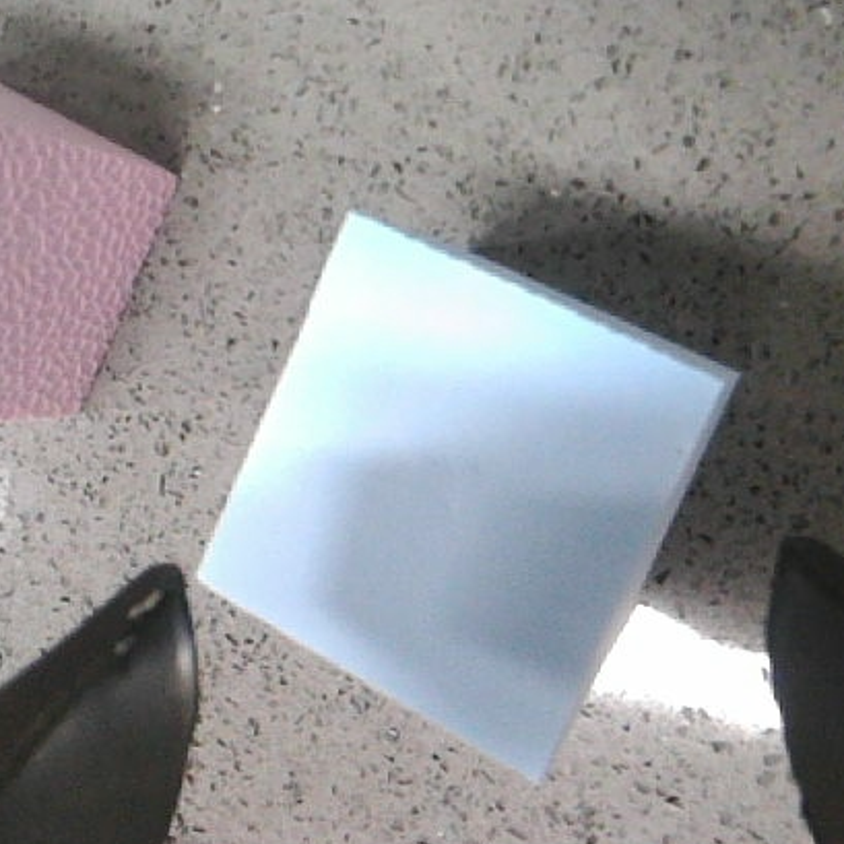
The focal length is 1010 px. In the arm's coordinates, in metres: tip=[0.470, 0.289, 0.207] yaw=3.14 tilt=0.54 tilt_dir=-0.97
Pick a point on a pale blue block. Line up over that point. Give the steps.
Pale blue block: at (463, 479)
Where the gripper would land: (548, 600)
Error right in the image: about -0.011 m
Error up in the image: about 0.016 m
Image right, in the arm's axes = (cos(yaw), sin(yaw)) = (cos(3.14), sin(3.14)) = (-1.000, 0.002)
Image up, in the arm's axes = (-sin(yaw), cos(yaw)) = (-0.002, -1.000)
Move = error right * image right + error up * image up = -0.011 * (-1.000, 0.002) + 0.016 * (-0.002, -1.000) = (0.011, -0.016) m
Goal = tip + move = (0.470, 0.289) + (0.011, -0.016) = (0.481, 0.273) m
Distance to move = sqrt(0.011^2 + (-0.016)^2) = 0.019 m
Lined up already (within 0.02 m)? 0.019 < 0.02, so yes
